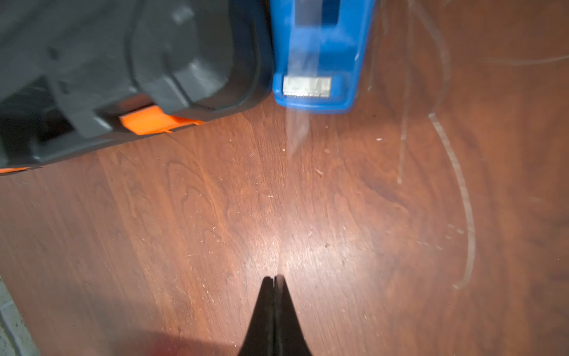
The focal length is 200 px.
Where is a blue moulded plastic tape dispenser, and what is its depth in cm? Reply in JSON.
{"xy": [332, 43], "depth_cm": 10.5}
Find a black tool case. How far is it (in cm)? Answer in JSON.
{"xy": [95, 60], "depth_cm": 10.4}
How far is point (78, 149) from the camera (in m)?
0.182
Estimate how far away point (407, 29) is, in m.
0.118
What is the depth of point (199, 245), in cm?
21.7
